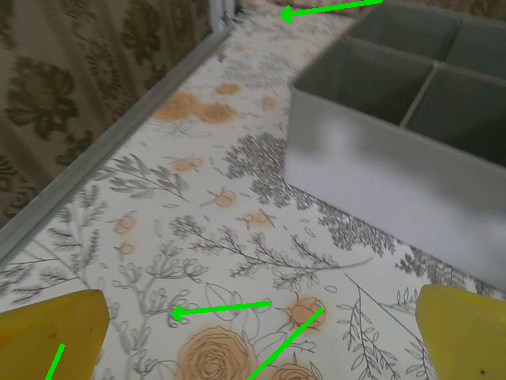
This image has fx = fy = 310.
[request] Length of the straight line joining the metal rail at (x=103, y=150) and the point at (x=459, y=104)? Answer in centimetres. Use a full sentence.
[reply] The direct distance between the metal rail at (x=103, y=150) and the point at (x=459, y=104) works out to 26.9 cm.
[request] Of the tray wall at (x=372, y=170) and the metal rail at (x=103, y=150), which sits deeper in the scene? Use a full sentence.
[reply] Of the tray wall at (x=372, y=170) and the metal rail at (x=103, y=150), the more distant from the viewpoint is the metal rail.
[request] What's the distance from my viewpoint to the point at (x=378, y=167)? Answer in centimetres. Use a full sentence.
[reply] The camera depth at the point at (x=378, y=167) is 16.9 cm.
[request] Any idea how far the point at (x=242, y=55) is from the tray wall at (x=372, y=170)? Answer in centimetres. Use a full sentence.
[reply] The distance of the point at (x=242, y=55) from the tray wall at (x=372, y=170) is about 23.8 cm.
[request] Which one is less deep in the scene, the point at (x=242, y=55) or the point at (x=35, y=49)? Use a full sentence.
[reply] Between the point at (x=242, y=55) and the point at (x=35, y=49), the one more in the foreground is the point at (x=35, y=49).
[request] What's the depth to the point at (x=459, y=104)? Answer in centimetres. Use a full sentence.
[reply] The point at (x=459, y=104) has a depth from the camera of 19.1 cm.
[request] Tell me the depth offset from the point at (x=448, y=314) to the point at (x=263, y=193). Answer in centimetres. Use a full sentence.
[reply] From the camera, the point at (x=263, y=193) is more distant than the point at (x=448, y=314) by 14.6 cm.
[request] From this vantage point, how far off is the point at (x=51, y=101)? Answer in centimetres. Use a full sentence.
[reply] The point at (x=51, y=101) has a depth from the camera of 27.2 cm.
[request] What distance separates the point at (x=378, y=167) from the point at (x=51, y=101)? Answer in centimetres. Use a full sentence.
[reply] The actual distance between the point at (x=378, y=167) and the point at (x=51, y=101) is close to 27.9 cm.
